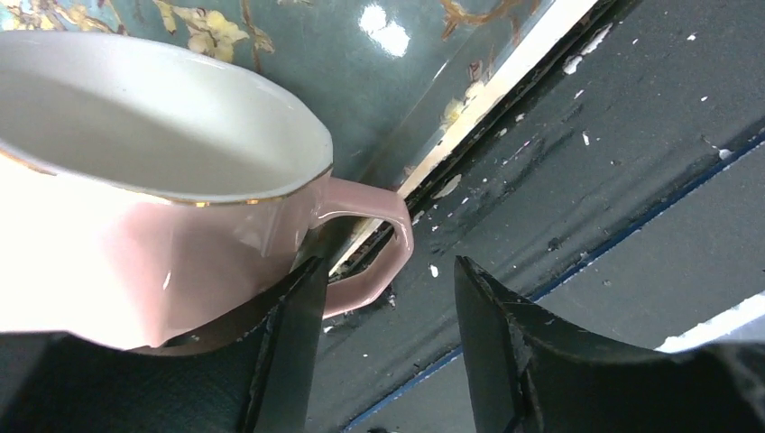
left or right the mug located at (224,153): left
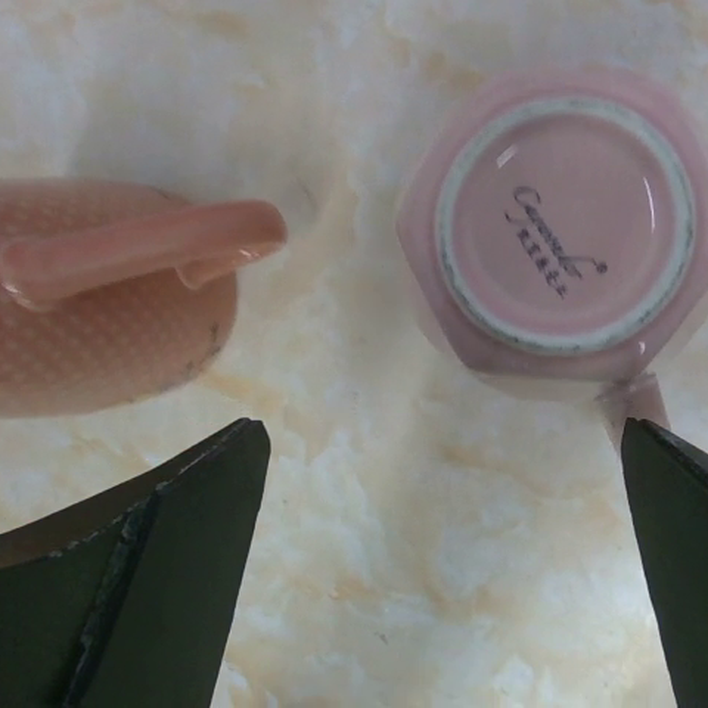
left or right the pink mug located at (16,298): left
